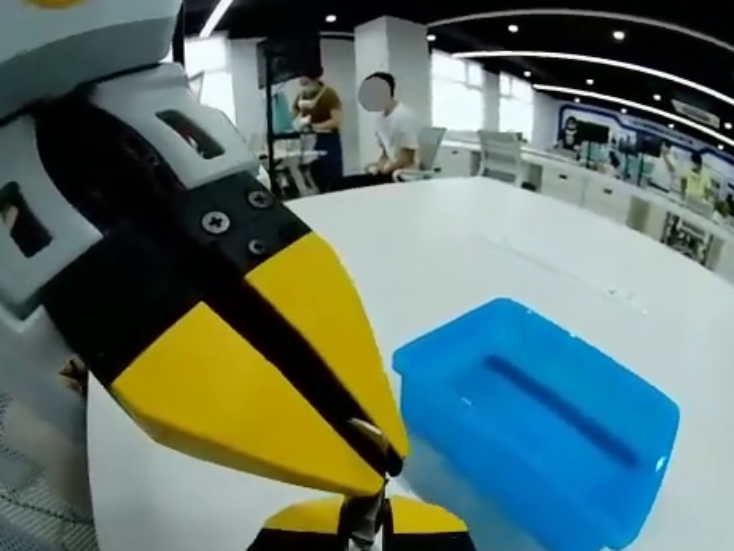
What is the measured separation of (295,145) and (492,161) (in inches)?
66.03

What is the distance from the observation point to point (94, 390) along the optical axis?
223 millimetres

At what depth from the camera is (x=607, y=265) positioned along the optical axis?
47.2 cm

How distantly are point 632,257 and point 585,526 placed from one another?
24.78 inches

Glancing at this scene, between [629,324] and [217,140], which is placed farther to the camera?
[629,324]

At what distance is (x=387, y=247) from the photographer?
0.494 meters

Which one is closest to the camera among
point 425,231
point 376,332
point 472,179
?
point 376,332

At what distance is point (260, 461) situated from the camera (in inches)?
1.66

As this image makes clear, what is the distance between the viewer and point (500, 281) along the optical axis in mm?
398

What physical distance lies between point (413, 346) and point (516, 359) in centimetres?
10.6

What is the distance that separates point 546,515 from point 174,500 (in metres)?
0.211

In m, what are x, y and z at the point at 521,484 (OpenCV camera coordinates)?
(0.078, 0.100, 0.130)

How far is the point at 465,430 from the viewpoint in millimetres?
158

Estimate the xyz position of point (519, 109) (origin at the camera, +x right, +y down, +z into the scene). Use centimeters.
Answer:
(270.6, -312.0, 512.1)

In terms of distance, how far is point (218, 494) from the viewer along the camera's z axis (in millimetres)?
154

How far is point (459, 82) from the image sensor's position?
14.987 ft

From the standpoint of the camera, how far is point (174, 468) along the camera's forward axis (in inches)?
6.51

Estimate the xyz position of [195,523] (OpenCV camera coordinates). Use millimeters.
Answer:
(-99, 135, 133)

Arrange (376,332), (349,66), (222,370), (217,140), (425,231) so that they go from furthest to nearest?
(349,66) → (425,231) → (376,332) → (217,140) → (222,370)

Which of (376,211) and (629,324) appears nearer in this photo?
(629,324)

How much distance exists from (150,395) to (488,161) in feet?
10.219

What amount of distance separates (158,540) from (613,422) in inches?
12.05
